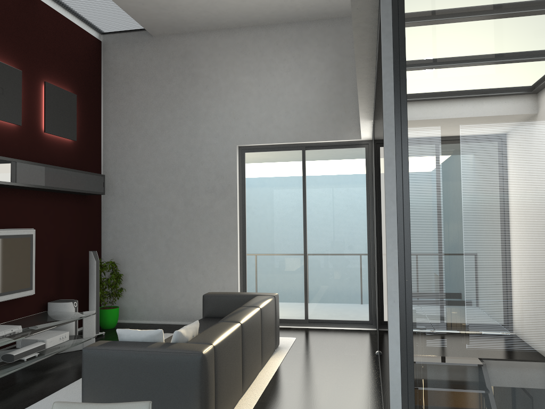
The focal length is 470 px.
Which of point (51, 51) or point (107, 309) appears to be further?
point (107, 309)

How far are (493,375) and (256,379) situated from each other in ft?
9.41

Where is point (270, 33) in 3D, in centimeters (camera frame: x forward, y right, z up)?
(709, -4, 256)

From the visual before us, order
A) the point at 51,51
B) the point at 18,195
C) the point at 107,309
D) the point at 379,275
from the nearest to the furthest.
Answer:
the point at 379,275
the point at 18,195
the point at 51,51
the point at 107,309

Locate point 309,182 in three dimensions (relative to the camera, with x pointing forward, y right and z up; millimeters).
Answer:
(7018, 550, 328)

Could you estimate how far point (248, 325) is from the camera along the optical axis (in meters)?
4.30

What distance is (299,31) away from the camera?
7002 millimetres

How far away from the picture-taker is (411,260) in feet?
7.23

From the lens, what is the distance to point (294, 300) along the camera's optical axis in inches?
275

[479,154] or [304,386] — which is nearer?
[479,154]

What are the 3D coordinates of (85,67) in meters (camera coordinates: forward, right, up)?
(7.20, -2.85, 2.09)

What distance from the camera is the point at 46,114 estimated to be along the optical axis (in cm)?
620

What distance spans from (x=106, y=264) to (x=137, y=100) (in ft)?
8.70

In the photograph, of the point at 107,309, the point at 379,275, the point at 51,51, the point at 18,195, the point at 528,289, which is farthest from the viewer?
the point at 107,309

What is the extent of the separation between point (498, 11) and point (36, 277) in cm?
589

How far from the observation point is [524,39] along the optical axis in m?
2.14

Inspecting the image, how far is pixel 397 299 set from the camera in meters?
2.21

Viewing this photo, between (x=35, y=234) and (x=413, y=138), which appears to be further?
(x=35, y=234)

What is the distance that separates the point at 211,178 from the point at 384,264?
469cm

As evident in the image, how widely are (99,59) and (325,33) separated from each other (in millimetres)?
3615

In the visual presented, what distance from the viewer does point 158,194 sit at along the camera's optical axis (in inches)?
289

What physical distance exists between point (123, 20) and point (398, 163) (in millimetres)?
6212

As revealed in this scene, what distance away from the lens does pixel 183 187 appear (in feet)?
23.9
